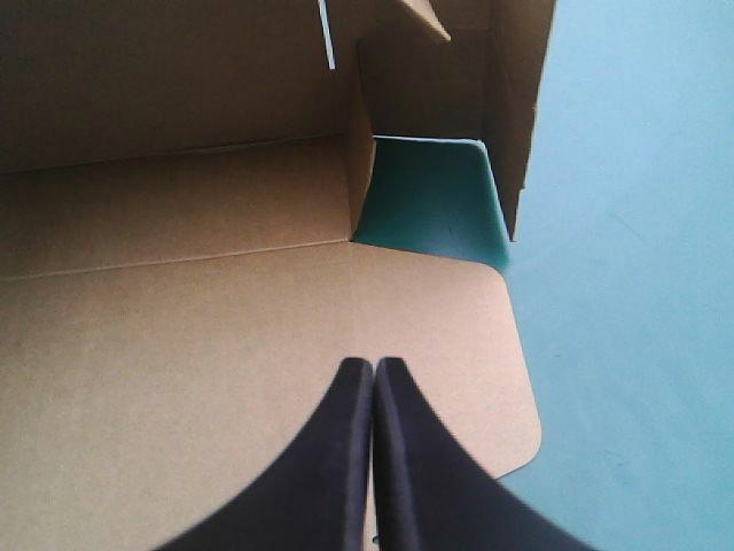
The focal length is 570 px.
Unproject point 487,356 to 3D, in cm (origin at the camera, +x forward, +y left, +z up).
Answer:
(33.8, -7.3, -6.4)

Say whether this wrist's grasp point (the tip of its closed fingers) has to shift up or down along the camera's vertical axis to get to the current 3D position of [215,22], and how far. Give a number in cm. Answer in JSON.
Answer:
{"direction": "up", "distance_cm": 16.0}

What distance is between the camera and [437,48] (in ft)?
1.141

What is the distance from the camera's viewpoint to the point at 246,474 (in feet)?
1.021

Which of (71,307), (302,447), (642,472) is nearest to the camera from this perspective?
(302,447)

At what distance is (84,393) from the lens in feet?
1.123

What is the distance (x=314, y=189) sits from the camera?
1.339ft

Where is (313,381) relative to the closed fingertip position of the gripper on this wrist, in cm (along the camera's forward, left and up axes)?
(21.2, 3.2, -4.6)

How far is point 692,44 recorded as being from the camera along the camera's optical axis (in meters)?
0.461

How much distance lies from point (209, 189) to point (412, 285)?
0.546 ft

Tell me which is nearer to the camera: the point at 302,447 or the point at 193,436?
the point at 302,447

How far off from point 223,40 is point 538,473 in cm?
30.0

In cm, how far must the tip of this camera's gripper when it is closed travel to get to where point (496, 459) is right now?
21.5

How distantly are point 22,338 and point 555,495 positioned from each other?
33.3cm

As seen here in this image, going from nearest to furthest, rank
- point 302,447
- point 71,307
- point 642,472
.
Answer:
1. point 302,447
2. point 642,472
3. point 71,307

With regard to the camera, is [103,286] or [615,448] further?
[103,286]

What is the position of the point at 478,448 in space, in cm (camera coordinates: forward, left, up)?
(31.2, -6.2, -10.9)

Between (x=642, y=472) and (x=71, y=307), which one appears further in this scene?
(x=71, y=307)

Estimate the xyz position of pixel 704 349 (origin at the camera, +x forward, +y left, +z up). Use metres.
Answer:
(0.333, -0.197, -0.059)

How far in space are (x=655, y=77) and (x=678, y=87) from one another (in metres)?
0.019

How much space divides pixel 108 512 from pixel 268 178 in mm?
232

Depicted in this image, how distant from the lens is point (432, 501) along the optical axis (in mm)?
70

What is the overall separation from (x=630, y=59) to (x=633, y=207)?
14.5 centimetres

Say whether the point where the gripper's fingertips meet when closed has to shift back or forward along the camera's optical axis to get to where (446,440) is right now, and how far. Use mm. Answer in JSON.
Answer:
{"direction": "back", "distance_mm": 36}

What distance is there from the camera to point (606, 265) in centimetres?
36.5

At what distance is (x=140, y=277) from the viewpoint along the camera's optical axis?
380 millimetres

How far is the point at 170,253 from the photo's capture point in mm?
388
